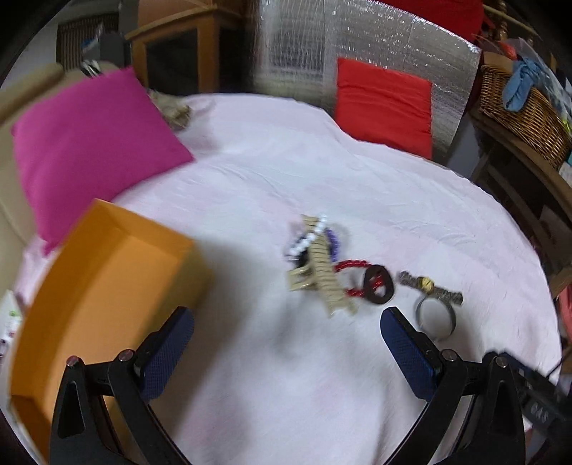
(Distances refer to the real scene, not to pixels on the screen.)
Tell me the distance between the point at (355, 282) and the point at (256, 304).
4.7in
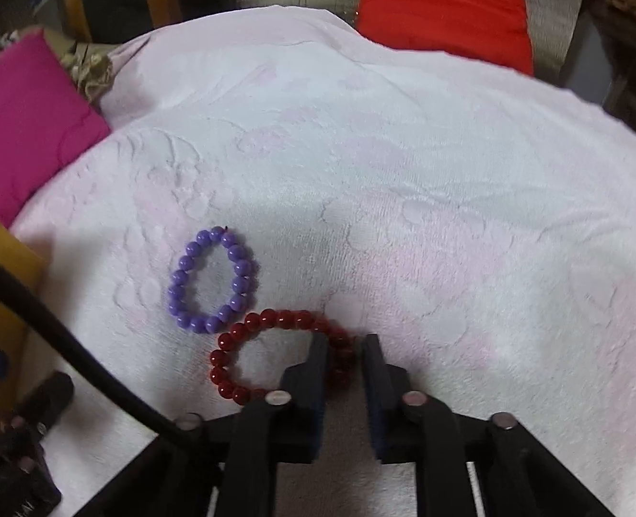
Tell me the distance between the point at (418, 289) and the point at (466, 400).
2.2in
